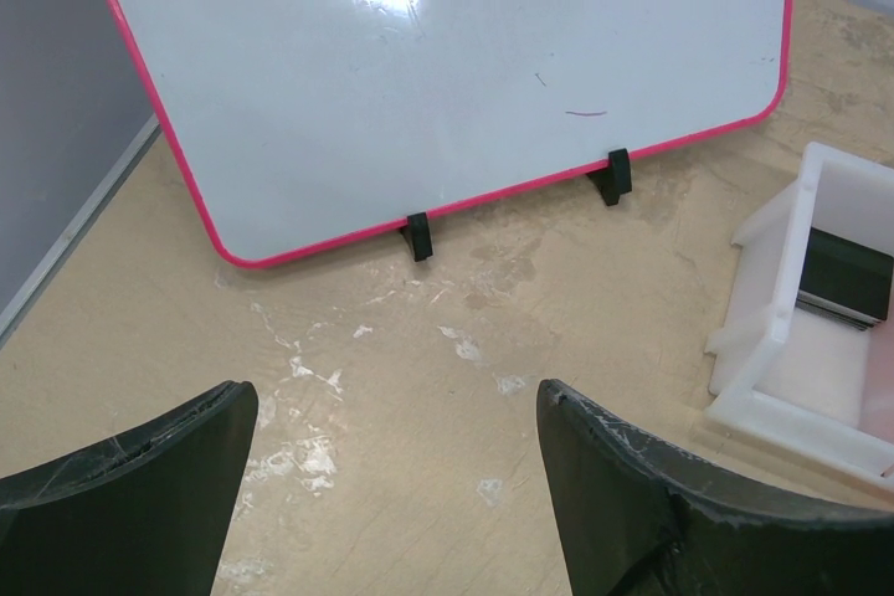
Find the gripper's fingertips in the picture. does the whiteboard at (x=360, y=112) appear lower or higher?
higher
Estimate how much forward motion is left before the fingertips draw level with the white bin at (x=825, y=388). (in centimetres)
11.8
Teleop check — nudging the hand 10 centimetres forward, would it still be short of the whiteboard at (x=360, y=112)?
yes
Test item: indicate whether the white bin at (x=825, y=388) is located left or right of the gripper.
right
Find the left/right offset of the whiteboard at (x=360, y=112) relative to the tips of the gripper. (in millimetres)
left 30
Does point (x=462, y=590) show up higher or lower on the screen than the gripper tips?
lower
